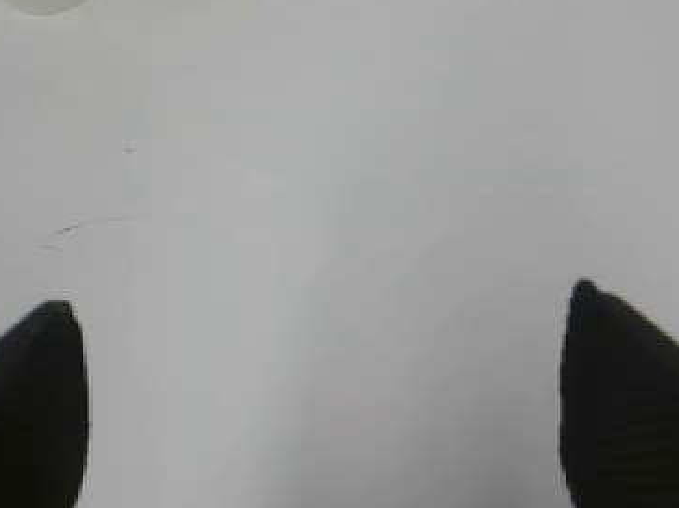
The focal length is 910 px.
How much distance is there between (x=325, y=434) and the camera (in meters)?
0.35

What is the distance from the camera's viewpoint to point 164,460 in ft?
1.12

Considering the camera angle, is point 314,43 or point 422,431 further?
point 314,43

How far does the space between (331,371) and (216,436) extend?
0.05 m

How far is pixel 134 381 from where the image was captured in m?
0.36

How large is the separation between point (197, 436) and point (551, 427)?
0.13m

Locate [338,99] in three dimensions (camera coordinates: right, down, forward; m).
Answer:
(0.000, -0.074, 0.428)

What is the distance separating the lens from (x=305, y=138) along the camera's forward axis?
1.363 ft

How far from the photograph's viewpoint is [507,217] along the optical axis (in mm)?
398

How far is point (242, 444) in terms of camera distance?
1.136 ft

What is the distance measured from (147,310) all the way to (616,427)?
0.29m

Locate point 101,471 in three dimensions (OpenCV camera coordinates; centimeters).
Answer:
(-8.6, 7.8, 33.9)

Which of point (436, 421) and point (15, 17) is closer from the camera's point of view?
point (436, 421)

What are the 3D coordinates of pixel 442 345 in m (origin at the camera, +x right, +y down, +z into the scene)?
(0.041, 0.036, 0.368)

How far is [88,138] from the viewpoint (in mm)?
411

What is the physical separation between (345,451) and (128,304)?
0.10m

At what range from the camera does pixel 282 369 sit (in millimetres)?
360

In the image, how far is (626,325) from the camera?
109mm

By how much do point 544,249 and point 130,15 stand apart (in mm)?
233

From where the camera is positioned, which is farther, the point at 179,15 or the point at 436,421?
the point at 179,15

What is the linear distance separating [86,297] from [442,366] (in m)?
0.15
